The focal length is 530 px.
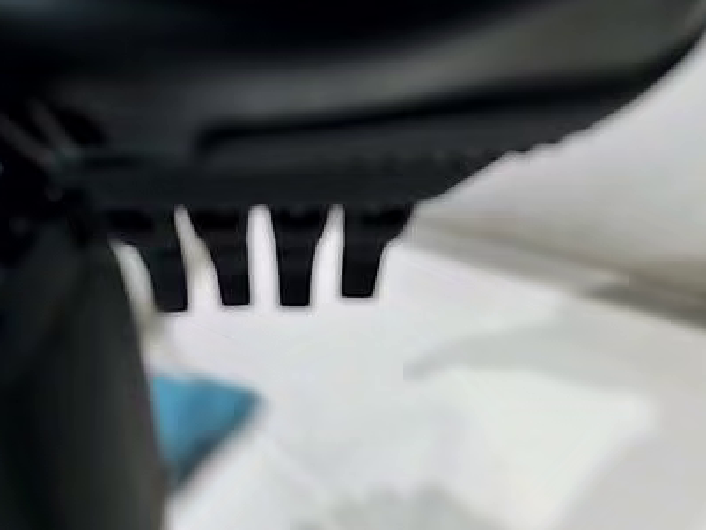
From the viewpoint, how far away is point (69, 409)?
0.064 metres

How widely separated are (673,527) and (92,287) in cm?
21.9

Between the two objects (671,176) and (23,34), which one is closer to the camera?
(23,34)

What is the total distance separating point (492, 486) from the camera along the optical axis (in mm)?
237

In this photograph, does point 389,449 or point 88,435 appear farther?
point 389,449

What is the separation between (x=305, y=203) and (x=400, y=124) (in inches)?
0.87

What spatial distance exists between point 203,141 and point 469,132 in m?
0.031

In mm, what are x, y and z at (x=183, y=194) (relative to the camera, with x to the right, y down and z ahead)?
(-23, -10, 72)

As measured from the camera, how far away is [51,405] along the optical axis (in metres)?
0.062

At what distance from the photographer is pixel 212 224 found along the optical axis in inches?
3.95

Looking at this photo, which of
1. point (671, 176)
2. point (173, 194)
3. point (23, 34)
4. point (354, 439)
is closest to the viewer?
point (23, 34)

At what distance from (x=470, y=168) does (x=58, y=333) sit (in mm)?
58

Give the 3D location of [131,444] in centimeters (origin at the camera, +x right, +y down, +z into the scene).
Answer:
(-3.4, 2.7, 7.6)

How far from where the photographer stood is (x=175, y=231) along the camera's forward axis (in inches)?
3.80

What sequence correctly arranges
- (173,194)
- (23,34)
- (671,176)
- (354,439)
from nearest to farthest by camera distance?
1. (23,34)
2. (173,194)
3. (671,176)
4. (354,439)

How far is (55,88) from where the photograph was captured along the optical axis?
0.052m

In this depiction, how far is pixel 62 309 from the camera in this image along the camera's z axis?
6.4 centimetres

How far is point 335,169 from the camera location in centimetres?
7.1

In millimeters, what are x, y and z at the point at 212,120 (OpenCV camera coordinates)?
(-16, -16, 59)

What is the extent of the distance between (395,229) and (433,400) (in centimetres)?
18.9

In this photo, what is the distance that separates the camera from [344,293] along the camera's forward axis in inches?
4.94

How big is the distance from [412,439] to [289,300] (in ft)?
0.548

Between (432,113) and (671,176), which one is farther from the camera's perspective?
(671,176)
